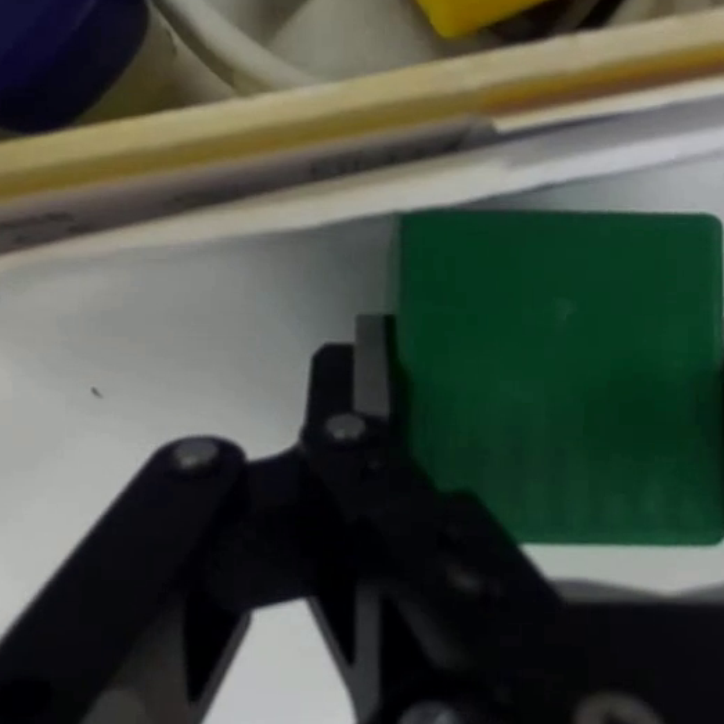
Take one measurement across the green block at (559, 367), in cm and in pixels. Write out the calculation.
True size ~ 5.2 cm
Edges: (559, 212), (559, 544)
Apparent size = 544 - 212 = 332 px
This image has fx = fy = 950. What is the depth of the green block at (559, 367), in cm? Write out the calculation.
Distance = focal length * true size / apparent size = 950 * 5.2 / 332 = 14.9 cm
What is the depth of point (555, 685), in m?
0.07
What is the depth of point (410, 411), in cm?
14.8
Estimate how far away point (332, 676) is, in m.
0.18
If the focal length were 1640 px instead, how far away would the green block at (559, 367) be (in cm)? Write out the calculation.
Distance = focal length * true size / apparent size = 1640 * 5.2 / 332 = 25.7 cm
